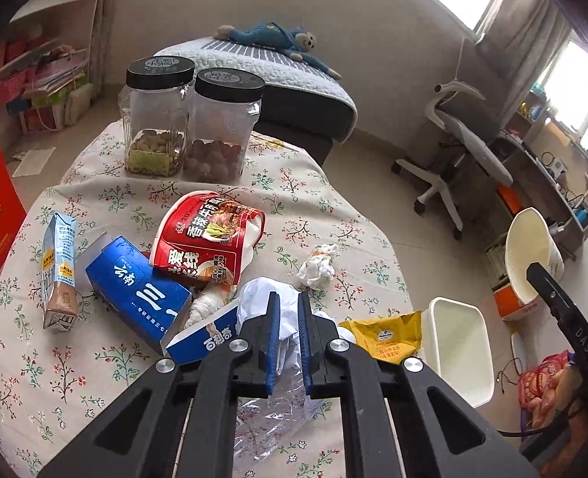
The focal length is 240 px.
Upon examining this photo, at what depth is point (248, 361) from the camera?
0.240 feet

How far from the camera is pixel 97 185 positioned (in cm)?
24.2

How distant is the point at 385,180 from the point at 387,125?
1.286 feet

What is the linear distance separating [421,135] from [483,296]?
99.6cm

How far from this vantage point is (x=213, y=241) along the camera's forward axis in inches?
7.97

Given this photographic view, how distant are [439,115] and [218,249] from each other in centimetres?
125.9

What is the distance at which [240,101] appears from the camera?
9.46 inches

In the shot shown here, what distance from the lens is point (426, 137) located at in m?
1.179

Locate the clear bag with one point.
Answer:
(266, 415)

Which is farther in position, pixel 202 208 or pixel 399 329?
pixel 399 329

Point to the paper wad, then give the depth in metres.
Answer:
(255,295), 0.179 metres

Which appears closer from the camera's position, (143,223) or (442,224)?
(143,223)

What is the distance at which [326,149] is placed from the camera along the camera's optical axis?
0.648 metres

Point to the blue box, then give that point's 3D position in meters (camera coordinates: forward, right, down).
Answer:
(139,295), at (0.171, -0.134, 0.049)

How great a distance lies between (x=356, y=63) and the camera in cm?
91.6

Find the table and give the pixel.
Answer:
(112, 348)

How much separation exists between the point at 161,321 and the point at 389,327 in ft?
0.853

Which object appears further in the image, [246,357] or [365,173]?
[365,173]

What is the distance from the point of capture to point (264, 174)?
37.7 cm

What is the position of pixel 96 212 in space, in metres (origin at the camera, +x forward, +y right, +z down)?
(0.232, -0.261, -0.036)

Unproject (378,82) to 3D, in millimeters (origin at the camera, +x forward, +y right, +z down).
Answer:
(1000, 451, -827)
